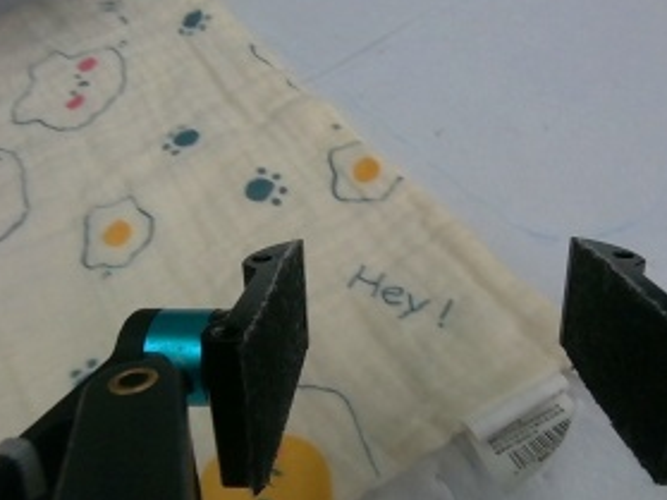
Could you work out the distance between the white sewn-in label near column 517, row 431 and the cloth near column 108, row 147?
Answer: about 187 millimetres
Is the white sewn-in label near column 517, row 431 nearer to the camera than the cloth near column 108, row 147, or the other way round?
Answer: the white sewn-in label
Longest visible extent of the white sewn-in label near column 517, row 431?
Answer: about 28 millimetres
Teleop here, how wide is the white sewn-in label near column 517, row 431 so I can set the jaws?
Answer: about 18 millimetres
